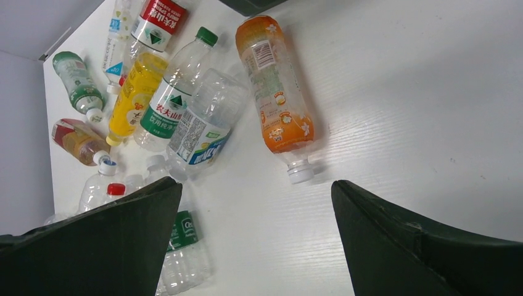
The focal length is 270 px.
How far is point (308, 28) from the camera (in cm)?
36.5
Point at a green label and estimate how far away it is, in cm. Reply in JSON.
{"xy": [184, 237], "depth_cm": 42.5}
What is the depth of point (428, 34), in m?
0.29
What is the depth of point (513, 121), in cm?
25.3
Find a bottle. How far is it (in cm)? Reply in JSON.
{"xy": [287, 126], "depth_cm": 31.0}
